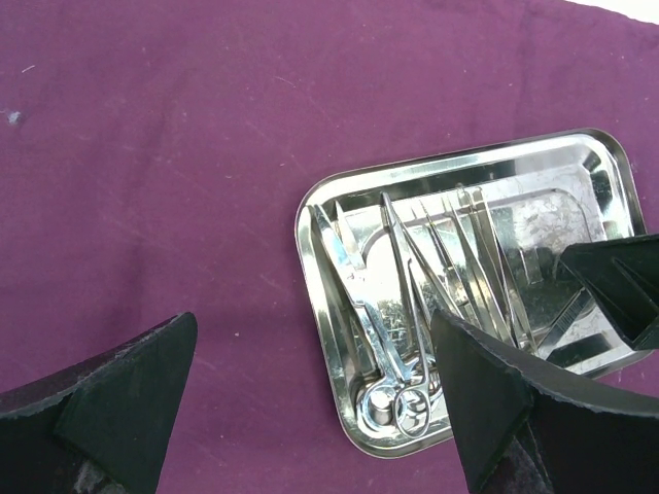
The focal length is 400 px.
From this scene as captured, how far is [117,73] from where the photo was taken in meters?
0.215

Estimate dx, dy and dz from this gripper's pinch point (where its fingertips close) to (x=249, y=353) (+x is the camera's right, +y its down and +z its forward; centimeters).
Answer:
(-4.0, 3.3, 7.3)

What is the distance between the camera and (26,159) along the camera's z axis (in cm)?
20.1

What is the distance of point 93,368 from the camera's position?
9.2 centimetres

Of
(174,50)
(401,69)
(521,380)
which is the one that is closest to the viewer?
(521,380)

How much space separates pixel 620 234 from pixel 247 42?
283 millimetres

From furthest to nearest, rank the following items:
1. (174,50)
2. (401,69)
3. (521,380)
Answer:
1. (401,69)
2. (174,50)
3. (521,380)

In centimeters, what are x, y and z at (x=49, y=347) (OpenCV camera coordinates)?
(-14.4, 4.9, 19.9)

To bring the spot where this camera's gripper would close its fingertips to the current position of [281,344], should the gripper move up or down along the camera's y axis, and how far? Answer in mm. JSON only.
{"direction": "down", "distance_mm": 28}

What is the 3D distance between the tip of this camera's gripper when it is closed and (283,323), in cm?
8.3

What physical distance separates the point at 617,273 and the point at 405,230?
122 millimetres

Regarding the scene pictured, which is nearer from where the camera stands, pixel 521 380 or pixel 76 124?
pixel 521 380

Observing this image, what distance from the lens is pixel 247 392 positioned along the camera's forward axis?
0.220m

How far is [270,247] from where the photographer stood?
0.748ft

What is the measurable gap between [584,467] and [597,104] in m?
0.310

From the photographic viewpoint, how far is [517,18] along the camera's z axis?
279 millimetres

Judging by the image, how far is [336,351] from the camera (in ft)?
0.755

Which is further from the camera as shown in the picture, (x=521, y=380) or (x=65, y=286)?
(x=65, y=286)

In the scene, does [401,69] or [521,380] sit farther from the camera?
[401,69]

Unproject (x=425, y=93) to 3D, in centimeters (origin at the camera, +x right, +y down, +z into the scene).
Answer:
(5.8, -10.2, 25.8)

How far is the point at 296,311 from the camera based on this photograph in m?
0.229

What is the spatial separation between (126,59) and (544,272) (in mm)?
286

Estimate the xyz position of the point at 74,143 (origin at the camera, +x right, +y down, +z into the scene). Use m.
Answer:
(-0.137, -0.056, 0.207)

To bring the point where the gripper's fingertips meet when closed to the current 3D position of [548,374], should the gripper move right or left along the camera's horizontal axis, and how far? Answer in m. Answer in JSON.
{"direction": "right", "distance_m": 0.054}

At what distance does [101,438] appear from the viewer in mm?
86

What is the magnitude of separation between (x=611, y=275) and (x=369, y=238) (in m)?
0.141

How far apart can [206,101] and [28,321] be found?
14.6 centimetres
